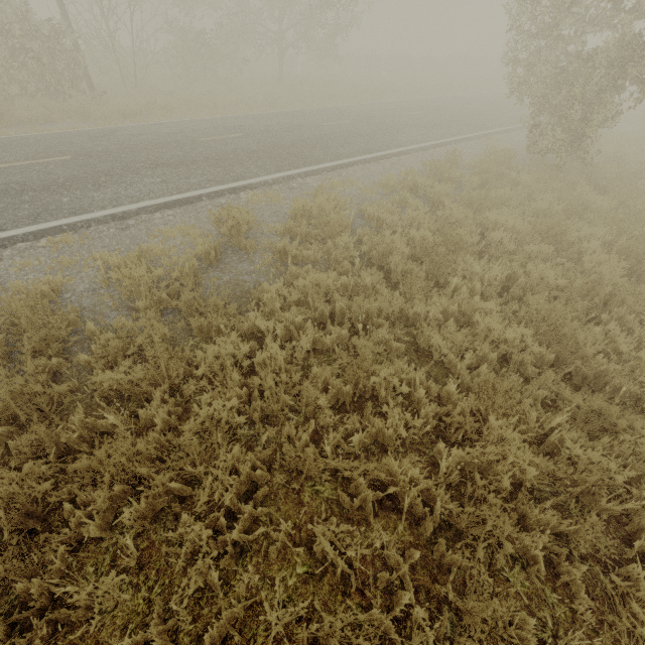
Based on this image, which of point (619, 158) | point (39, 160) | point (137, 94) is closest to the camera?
point (39, 160)

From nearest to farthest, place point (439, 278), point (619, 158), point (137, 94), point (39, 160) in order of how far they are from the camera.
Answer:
point (439, 278), point (39, 160), point (619, 158), point (137, 94)

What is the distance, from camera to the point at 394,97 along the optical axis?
2042cm

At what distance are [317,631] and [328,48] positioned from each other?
90.5 ft

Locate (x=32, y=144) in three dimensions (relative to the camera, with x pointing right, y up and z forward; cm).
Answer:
(-816, 501, 909)

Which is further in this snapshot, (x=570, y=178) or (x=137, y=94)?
(x=137, y=94)

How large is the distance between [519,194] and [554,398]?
6796 millimetres

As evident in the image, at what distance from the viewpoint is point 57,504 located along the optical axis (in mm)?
2713

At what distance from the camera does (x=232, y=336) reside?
138 inches

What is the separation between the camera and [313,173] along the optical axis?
29.3ft

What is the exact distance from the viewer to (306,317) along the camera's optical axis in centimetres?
453

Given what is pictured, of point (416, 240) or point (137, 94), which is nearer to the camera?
point (416, 240)

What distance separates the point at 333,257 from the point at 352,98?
1855 cm

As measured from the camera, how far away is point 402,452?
3.38m

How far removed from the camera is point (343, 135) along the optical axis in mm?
11523

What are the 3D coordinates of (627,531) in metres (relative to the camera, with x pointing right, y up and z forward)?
(2.77, -1.90, 2.93)

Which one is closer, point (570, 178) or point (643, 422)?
point (643, 422)

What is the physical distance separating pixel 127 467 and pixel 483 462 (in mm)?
3238

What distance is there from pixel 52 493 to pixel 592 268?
24.5 ft

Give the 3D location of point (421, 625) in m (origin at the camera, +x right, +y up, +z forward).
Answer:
(0.74, -2.25, 2.40)

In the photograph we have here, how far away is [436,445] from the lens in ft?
10.8

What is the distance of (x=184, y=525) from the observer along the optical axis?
8.65ft
